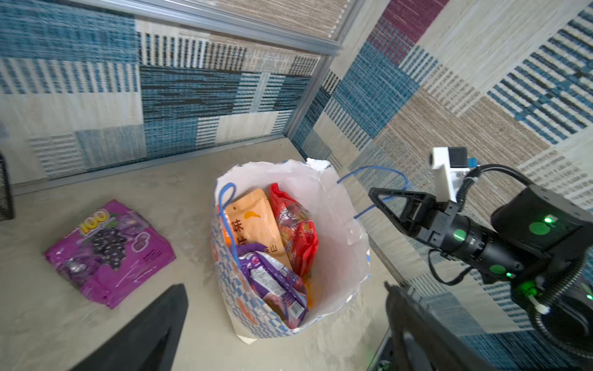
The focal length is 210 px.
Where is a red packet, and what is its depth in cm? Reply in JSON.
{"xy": [298, 231], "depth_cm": 43.0}
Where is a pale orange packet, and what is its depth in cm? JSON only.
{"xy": [253, 225], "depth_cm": 44.5}
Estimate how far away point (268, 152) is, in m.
0.818
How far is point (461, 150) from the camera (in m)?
0.307
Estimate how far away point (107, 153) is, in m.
0.520
